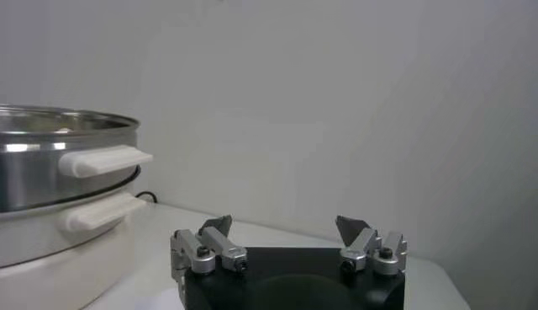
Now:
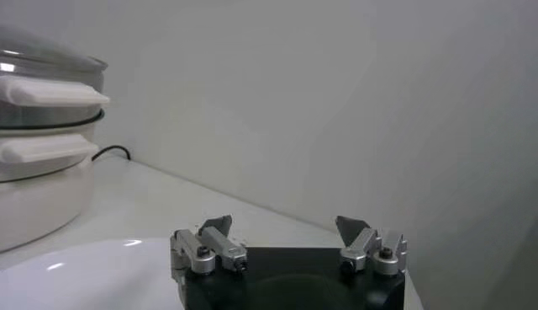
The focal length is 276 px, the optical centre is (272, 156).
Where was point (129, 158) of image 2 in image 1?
[155, 202]
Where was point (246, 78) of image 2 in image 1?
[262, 112]
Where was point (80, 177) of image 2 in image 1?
[126, 231]
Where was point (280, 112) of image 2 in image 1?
[298, 140]
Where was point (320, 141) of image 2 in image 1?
[341, 162]
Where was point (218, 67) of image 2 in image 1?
[233, 105]
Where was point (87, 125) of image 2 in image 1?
[130, 183]
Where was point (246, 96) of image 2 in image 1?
[264, 129]
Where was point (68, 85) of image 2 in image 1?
[117, 150]
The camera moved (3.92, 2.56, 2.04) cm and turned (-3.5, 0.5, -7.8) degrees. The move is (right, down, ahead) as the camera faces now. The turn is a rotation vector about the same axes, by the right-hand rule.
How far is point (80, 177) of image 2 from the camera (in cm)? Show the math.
Same point in image 1: (126, 231)
Lens distortion: small
Without the rotation = (126, 231) rotated by (3.5, -0.5, 7.8) degrees = (117, 193)
Parallax in x = 117 - 80 = 37 px
Pixels from centre = 117 - 272 = -155 px
Depth = (focal length * move right - pixels from centre * move ahead) / parallax = (276 * 3.92 - (-155) * 2.04) / 37 = (1081.92 - (-316.2)) / 37 = 1398.12 / 37 = 37.8 cm
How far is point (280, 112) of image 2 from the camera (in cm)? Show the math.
Same point in image 1: (298, 140)
Lens distortion: small
Without the rotation = (298, 140) rotated by (3.5, -0.5, 7.8) degrees = (299, 127)
Parallax in x = 299 - 280 = 19 px
Pixels from centre = 299 - 272 = 27 px
Depth = (focal length * move right - pixels from centre * move ahead) / parallax = (276 * 3.92 - 27 * 2.04) / 19 = (1081.92 - 55.08) / 19 = 1026.84 / 19 = 54.0 cm
